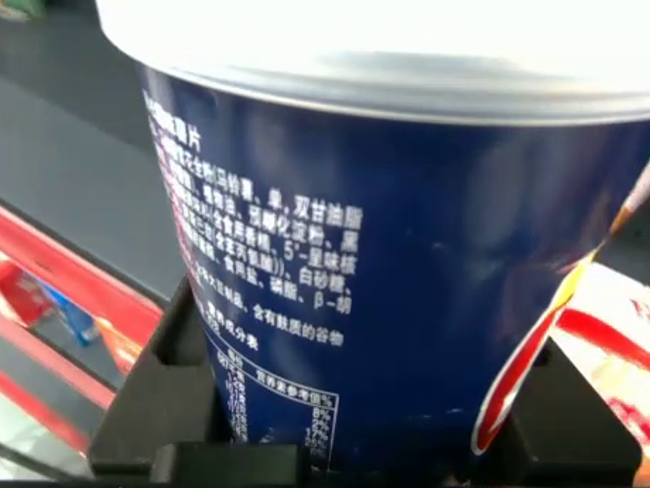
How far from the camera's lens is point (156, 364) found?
0.256 feet

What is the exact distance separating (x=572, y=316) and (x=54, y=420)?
115.7 centimetres

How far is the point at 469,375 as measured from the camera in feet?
0.20

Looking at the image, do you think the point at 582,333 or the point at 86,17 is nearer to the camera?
the point at 582,333

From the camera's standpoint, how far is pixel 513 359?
0.207 ft

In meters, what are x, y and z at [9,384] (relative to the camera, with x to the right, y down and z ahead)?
(-0.734, 0.325, 1.030)

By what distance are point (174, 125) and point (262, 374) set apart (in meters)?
0.04

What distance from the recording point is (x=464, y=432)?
70mm

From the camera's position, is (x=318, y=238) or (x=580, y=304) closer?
(x=318, y=238)

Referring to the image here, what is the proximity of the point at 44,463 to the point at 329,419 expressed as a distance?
1260mm

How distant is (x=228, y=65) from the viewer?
4.0 cm

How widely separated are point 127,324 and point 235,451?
30.4 centimetres

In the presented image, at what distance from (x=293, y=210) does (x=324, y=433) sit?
0.04 m

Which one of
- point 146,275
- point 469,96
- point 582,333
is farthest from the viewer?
point 146,275

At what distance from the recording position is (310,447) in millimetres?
70

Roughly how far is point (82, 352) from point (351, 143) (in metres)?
0.81

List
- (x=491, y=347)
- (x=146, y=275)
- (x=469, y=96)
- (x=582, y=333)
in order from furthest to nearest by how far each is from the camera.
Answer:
1. (x=146, y=275)
2. (x=582, y=333)
3. (x=491, y=347)
4. (x=469, y=96)

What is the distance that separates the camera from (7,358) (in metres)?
1.02

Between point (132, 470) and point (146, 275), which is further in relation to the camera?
point (146, 275)

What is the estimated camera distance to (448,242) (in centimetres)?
4.7

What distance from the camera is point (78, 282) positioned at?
346 mm

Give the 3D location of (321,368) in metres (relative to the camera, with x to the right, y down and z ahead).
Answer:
(-0.001, 0.016, 0.058)

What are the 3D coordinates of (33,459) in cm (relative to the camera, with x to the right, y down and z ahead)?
(-67.8, 49.9, 103.4)
